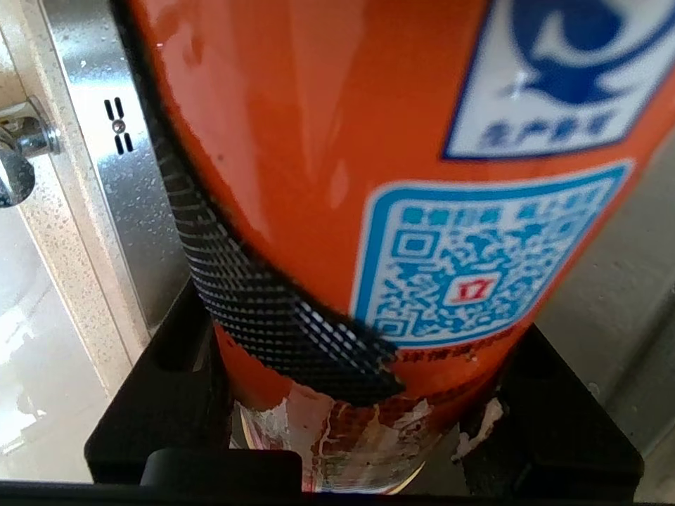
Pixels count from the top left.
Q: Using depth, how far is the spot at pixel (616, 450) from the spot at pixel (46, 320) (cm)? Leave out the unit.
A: 59.3
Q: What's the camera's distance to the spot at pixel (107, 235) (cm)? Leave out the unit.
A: 42.2
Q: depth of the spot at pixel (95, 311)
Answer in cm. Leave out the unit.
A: 55.2
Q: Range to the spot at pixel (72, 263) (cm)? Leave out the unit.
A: 50.2
